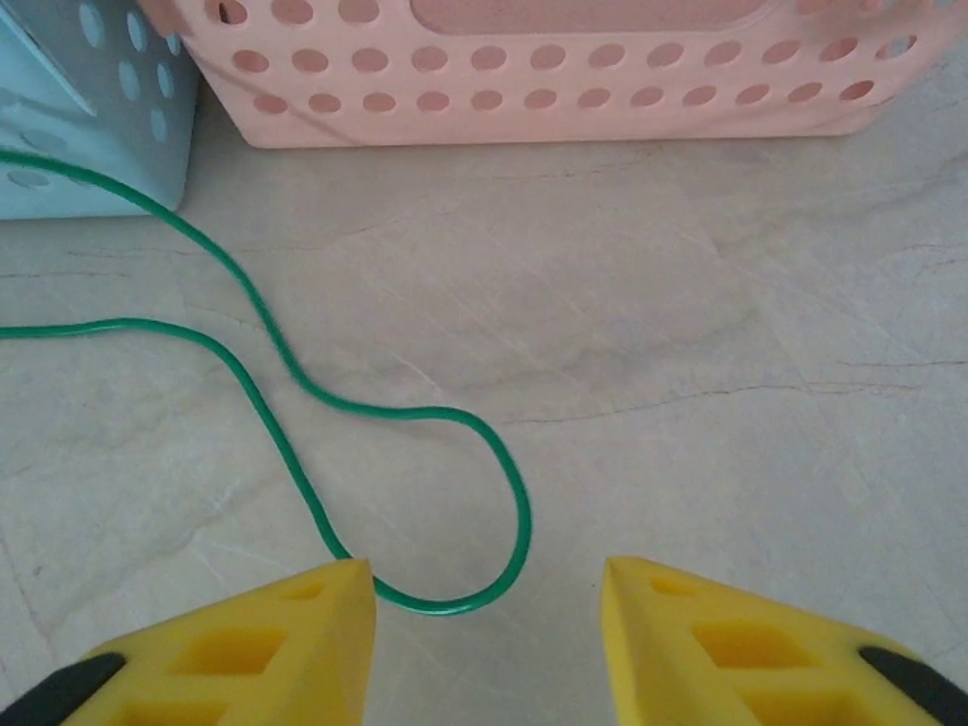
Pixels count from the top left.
[request] To get the blue basket located at [96, 89] out of the picture by the longest sideways route, do I slide it right or left?
[reply] right
[request] If air were blown at the pink basket located at [304, 71] from the photo's middle outward, which way would the pink basket located at [304, 71] be pushed, right or left?
[reply] left
